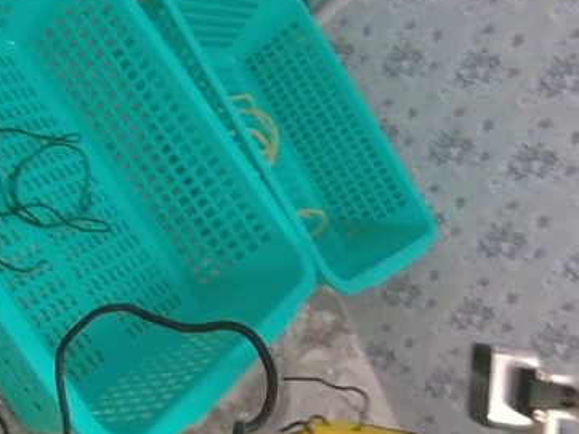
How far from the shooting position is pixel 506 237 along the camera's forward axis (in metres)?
0.682

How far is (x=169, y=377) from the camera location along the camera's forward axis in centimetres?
39.0

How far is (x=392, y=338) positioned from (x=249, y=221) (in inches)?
12.86

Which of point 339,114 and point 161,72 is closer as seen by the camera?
point 161,72

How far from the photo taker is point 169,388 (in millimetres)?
370

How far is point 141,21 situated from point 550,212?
1.431 feet

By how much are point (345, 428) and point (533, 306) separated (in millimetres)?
411

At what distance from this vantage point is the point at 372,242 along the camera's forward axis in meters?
0.698

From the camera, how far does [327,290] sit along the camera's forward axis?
2.291 feet

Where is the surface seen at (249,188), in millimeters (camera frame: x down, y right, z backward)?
(-22, -32, -498)

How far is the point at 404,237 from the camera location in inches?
27.06

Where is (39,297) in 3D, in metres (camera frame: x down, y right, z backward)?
(0.056, -0.174, -0.420)

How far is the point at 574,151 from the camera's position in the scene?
0.643 meters

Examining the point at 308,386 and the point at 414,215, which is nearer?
the point at 308,386

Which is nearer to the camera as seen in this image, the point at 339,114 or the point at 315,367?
the point at 315,367

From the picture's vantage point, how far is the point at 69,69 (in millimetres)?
518

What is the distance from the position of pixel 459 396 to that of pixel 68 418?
0.529 meters
